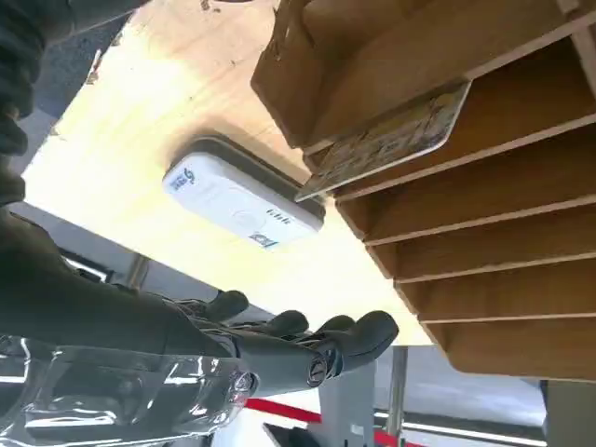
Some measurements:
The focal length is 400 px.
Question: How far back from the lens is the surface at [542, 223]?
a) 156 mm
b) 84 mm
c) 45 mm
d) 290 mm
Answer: a)

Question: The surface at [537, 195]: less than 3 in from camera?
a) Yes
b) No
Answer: b)

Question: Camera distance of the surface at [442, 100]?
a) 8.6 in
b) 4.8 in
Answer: b)

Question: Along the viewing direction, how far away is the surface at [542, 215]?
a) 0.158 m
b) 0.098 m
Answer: a)

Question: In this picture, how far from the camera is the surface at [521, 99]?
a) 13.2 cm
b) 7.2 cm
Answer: a)

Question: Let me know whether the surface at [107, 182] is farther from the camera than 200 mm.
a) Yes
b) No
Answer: a)

